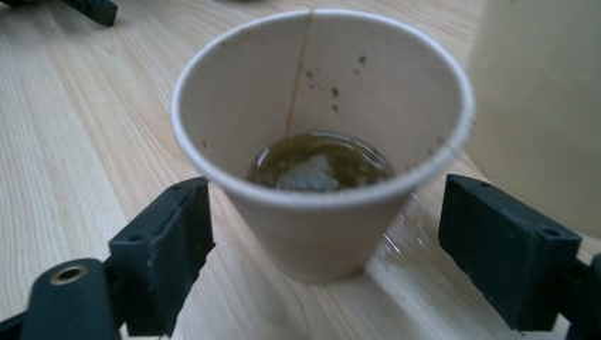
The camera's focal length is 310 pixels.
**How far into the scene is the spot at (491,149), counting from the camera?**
Maybe 146 millimeters.

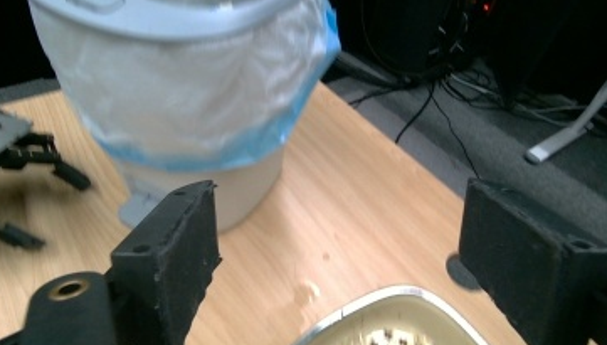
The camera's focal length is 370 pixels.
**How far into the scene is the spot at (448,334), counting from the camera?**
Maybe 245 millimeters.

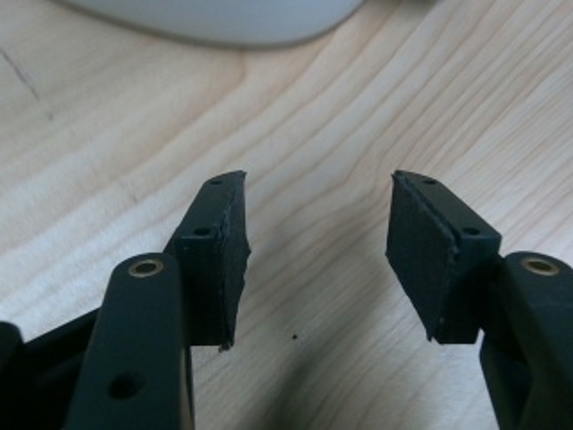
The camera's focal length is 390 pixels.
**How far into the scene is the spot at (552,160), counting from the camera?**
Maybe 129 millimeters.

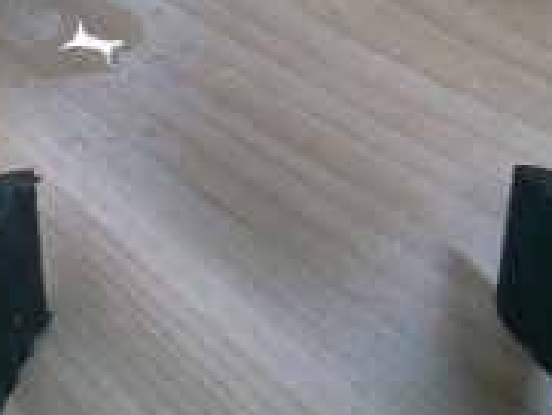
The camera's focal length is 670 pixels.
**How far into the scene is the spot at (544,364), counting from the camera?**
Maybe 86 millimeters.

